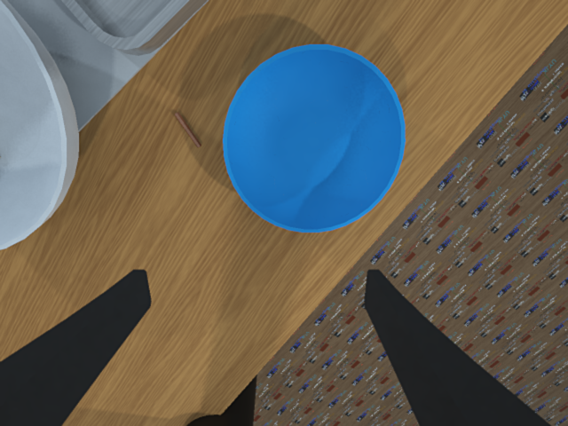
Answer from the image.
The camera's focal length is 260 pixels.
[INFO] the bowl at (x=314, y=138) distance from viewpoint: 21.6 centimetres
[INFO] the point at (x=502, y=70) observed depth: 20.7 centimetres
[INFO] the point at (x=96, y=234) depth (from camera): 24.4 centimetres
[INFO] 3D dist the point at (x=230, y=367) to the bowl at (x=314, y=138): 26.8 centimetres
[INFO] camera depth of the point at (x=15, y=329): 27.7 centimetres
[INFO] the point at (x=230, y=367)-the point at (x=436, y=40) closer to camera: The point at (x=436, y=40)
